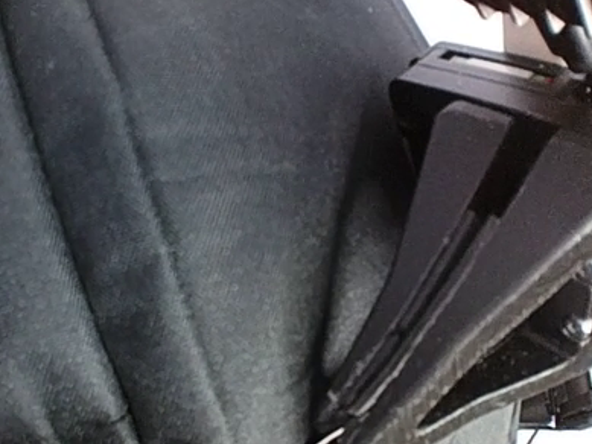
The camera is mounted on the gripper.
Input: Of the two, the point at (547, 216) and the point at (356, 166), which one is farther back?
Output: the point at (356, 166)
Input: Compare the depth of the point at (408, 177) and the point at (52, 225). Which is farther?
Output: the point at (408, 177)
Input: So how far away from us is the point at (385, 298) in this picture?
Output: 10.1 cm
Input: Are the camera and the point at (99, 151) separated by more than 10 cm? (Y/N)
Output: N
